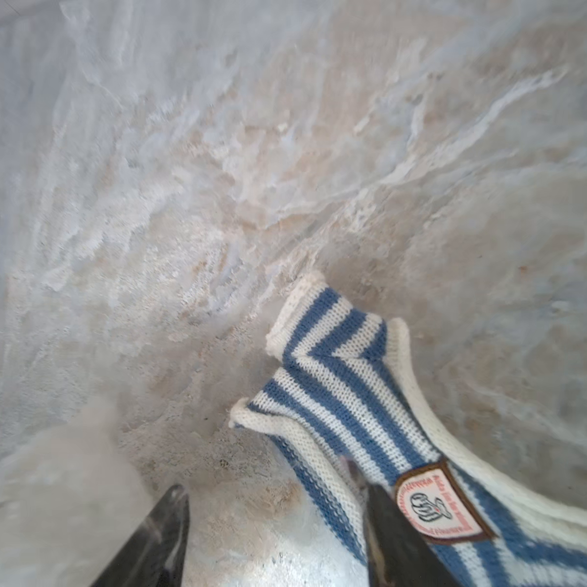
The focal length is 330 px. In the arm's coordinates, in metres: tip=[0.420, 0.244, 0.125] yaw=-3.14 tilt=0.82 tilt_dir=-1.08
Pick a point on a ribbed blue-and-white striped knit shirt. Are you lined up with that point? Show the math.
Ribbed blue-and-white striped knit shirt: at (340, 404)
Where the gripper would land if lowered straight down: (343, 457)
Offset right in the picture ~ 0.003 m
Offset up in the picture ~ 0.025 m
Picture right, in the arm's axes = (cos(yaw), sin(yaw)) = (cos(-3.14), sin(-3.14)) = (-1.000, -0.002)
Picture up, in the arm's axes = (-sin(yaw), cos(yaw)) = (0.002, -1.000)
Move = offset right * picture right + offset up * picture up = 0.003 * (-1.000, -0.002) + 0.025 * (0.002, -1.000) = (-0.003, -0.025) m
Goal = tip + move = (0.420, 0.244) + (-0.003, -0.025) = (0.417, 0.219) m
Distance to move = sqrt((-0.003)**2 + (-0.025)**2) = 0.025 m
Lined up (within 0.02 m)? 0.025 >= 0.02, so no
